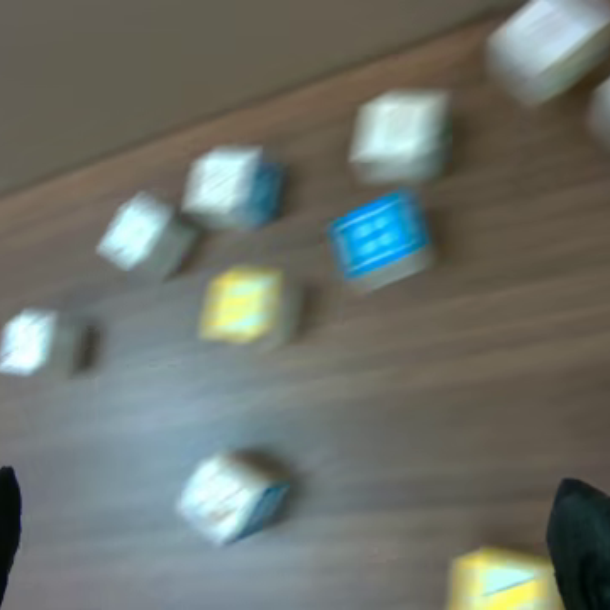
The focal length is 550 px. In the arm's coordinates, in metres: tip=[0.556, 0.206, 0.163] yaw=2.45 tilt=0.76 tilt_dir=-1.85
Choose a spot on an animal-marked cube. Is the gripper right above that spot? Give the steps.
Animal-marked cube: pixel (234, 180)
Going straight down, the gripper lands at: (418, 468)
Error right in the picture ~ -0.082 m
Error up in the picture ~ 0.143 m
Picture right, in the arm's axes = (cos(yaw), sin(yaw)) = (cos(2.45), sin(2.45)) = (-0.770, 0.638)
Picture up, in the arm's axes = (-sin(yaw), cos(yaw)) = (-0.638, -0.770)
Move = error right * picture right + error up * picture up = -0.082 * (-0.770, 0.638) + 0.143 * (-0.638, -0.770) = (-0.028, -0.162) m
Goal = tip + move = (0.556, 0.206) + (-0.028, -0.162) = (0.528, 0.044) m
Distance to move = sqrt((-0.028)**2 + (-0.162)**2) = 0.164 m
Lined up (within 0.02 m)? 0.164 >= 0.02, so no
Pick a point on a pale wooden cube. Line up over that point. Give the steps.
Pale wooden cube: pixel (148, 239)
Going straight down, the gripper lands at: (418, 468)
Error right in the picture ~ -0.134 m
Error up in the picture ~ 0.118 m
Picture right, in the arm's axes = (cos(yaw), sin(yaw)) = (cos(2.45), sin(2.45)) = (-0.770, 0.638)
Picture up, in the arm's axes = (-sin(yaw), cos(yaw)) = (-0.638, -0.770)
Move = error right * picture right + error up * picture up = -0.134 * (-0.770, 0.638) + 0.118 * (-0.638, -0.770) = (0.028, -0.176) m
Goal = tip + move = (0.556, 0.206) + (0.028, -0.176) = (0.584, 0.030) m
Distance to move = sqrt(0.028**2 + (-0.176)**2) = 0.178 m
Already lined up (within 0.02 m)? 0.178 >= 0.02, so no
